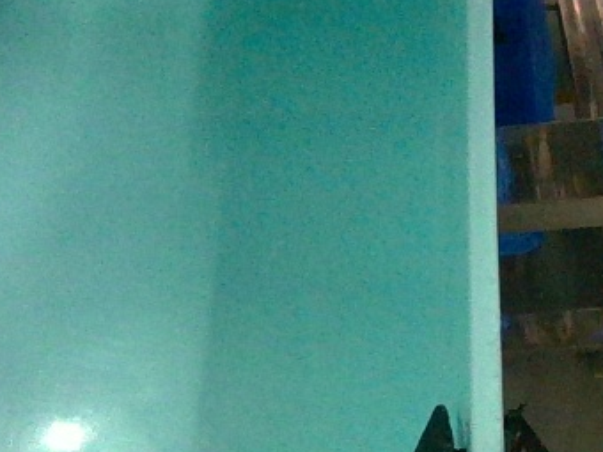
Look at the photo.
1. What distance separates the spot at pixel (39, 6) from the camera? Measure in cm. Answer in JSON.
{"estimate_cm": 24.8}
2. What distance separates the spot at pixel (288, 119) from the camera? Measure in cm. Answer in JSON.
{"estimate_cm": 21.5}
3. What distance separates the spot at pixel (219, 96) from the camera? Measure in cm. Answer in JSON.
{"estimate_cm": 22.2}
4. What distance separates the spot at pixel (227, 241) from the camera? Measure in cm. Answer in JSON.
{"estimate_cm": 20.5}
